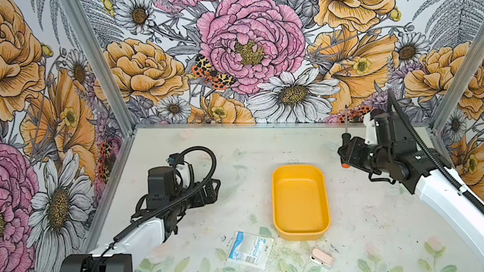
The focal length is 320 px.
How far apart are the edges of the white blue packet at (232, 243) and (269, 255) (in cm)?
10.9
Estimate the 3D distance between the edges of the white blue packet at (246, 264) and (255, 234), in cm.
8.7
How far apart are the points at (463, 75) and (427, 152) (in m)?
0.665
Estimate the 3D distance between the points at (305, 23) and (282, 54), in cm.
12.3
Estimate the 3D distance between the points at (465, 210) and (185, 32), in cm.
87.5
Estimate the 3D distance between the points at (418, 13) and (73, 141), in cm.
107.3
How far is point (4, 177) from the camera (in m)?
0.689
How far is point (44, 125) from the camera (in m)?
0.810
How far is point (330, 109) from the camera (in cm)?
122.0
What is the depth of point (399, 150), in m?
0.626
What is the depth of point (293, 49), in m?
1.037
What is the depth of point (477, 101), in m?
1.042
